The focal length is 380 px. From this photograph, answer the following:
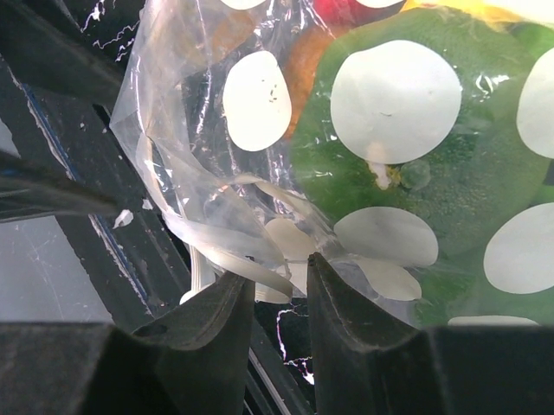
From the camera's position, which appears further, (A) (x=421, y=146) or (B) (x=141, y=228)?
(B) (x=141, y=228)

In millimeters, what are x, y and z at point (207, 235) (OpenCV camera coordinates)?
(-22, 9, 121)

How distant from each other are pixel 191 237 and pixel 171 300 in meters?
0.22

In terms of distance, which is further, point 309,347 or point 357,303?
point 309,347

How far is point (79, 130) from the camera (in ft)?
1.11

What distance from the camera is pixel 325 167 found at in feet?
0.38

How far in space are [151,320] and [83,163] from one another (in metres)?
0.15

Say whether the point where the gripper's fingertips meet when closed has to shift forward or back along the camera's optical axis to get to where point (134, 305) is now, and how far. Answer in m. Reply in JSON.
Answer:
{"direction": "forward", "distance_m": 0.193}

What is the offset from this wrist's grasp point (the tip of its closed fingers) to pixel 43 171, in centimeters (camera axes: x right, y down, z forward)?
(-9.8, -3.5, 0.7)

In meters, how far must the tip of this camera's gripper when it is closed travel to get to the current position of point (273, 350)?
0.15

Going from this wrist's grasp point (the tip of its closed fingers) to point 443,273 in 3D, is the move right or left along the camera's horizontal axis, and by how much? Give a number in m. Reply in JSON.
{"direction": "right", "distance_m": 0.054}

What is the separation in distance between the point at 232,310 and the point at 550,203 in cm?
9.2

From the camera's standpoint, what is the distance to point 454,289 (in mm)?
123

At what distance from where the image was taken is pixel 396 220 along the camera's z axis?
0.12 meters

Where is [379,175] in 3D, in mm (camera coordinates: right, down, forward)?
(31, -9, 112)

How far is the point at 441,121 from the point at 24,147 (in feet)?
1.34

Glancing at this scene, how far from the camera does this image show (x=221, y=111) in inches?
4.82

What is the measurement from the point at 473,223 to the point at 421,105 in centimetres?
3.9

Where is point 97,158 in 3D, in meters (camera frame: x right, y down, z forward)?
(-0.158, -0.043, 0.333)

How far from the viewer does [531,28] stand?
0.290ft

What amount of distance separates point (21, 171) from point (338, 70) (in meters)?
0.13

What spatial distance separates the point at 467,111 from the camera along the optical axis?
97mm

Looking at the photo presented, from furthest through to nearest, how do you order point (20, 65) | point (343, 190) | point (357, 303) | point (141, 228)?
point (141, 228) → point (20, 65) → point (343, 190) → point (357, 303)

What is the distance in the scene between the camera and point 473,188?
0.10m

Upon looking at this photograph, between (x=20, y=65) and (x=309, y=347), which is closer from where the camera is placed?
(x=20, y=65)

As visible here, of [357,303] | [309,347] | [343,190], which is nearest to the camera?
[357,303]

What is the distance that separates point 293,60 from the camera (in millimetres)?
109
